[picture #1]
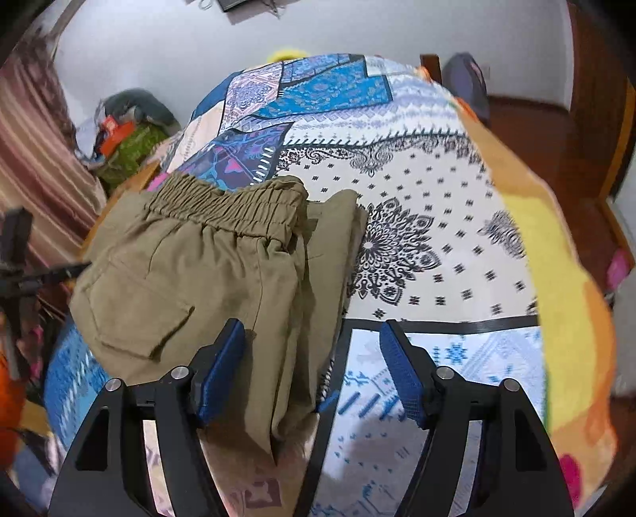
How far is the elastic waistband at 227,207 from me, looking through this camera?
18.0 cm.
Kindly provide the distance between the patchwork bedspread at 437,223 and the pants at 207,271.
16.4 cm.
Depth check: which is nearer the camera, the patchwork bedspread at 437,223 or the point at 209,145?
The patchwork bedspread at 437,223.
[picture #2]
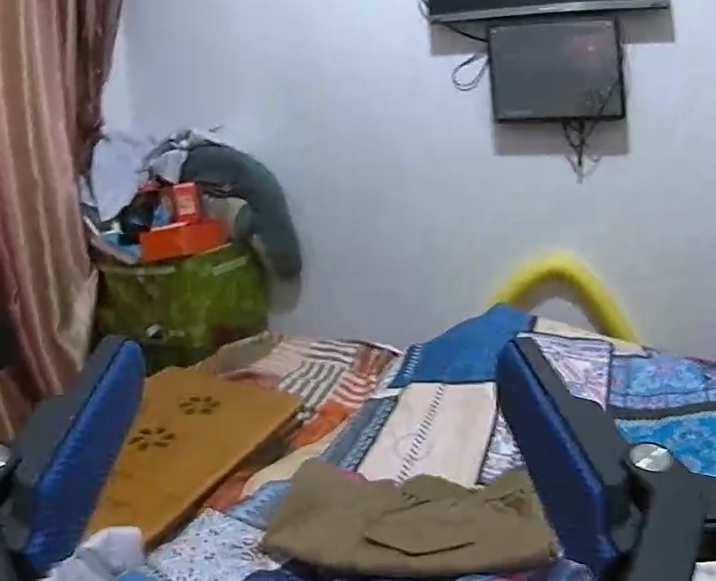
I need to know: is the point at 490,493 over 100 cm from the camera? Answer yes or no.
No.
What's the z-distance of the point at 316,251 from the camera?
191.5 cm.
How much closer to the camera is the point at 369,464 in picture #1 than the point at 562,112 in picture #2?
131.3 cm.
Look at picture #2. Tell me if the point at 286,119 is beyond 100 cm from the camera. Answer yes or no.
Yes.
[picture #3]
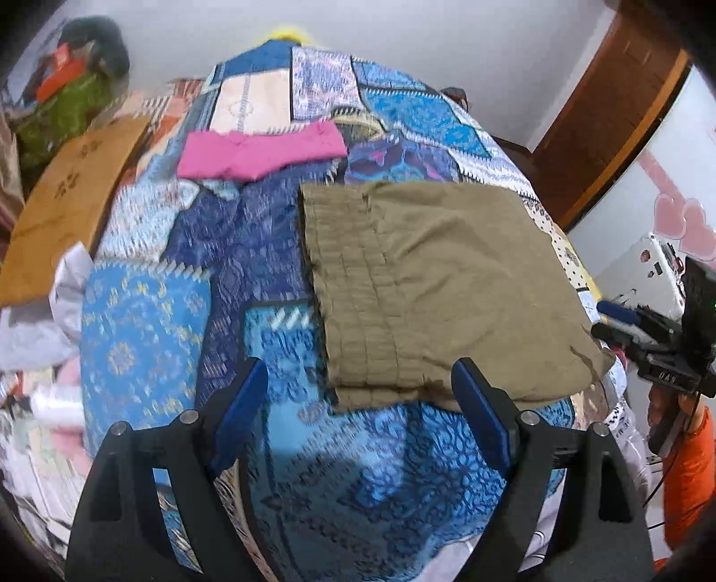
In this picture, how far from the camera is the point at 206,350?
17.6 cm.
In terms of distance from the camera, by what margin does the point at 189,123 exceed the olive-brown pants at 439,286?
20.7 cm.
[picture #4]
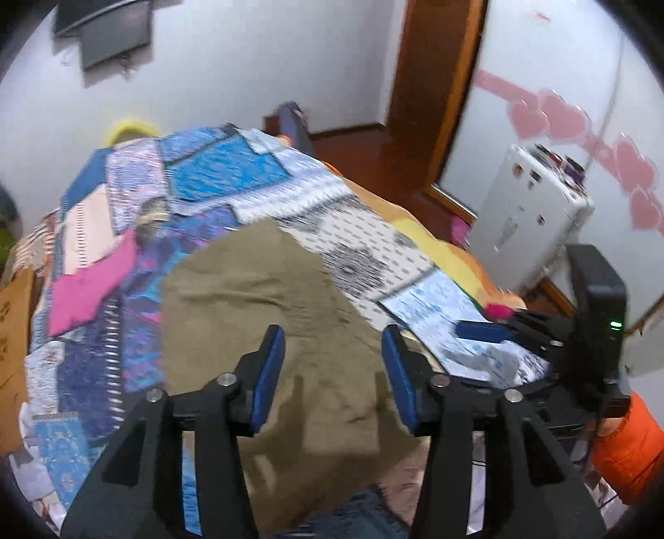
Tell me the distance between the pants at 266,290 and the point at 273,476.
17.8 cm.
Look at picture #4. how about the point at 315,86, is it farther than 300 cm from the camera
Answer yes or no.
No.
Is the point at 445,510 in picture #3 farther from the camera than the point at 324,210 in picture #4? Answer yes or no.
No.
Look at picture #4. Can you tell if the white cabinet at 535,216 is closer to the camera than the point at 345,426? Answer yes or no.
No.
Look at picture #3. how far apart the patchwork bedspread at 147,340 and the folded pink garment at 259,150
32.2 cm.
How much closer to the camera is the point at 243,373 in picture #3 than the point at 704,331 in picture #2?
135.6 cm.
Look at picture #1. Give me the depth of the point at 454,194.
17.3 cm.
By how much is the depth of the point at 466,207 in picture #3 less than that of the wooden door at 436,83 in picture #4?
118.9 cm.
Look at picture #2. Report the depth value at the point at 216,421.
92.4 cm.
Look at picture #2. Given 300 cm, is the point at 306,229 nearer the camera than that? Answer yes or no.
Yes.
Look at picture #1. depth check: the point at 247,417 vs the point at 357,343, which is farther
The point at 357,343.
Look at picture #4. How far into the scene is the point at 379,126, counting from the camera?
217.2 cm.
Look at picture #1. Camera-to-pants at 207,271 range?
14.4 cm.
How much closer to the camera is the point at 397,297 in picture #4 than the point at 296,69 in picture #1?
19.9 cm.
